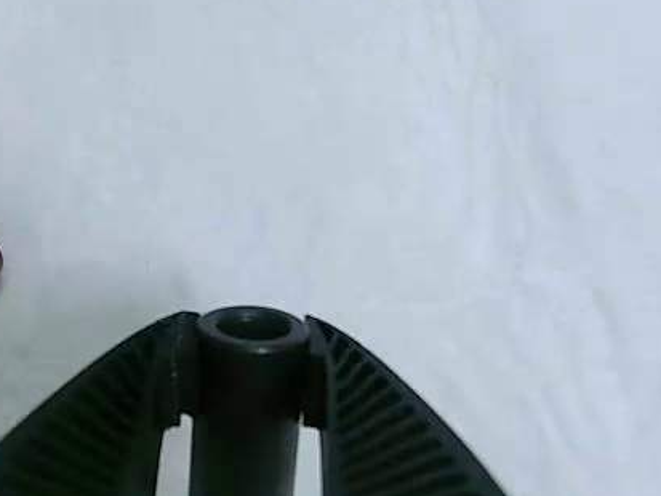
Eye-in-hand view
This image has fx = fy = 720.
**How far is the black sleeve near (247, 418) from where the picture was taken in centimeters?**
12.3 centimeters

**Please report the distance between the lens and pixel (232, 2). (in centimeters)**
21.2 centimeters

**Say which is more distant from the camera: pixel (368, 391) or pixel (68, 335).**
Pixel (68, 335)

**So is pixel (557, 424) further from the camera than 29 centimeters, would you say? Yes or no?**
No

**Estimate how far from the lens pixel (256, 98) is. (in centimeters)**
20.6 centimeters

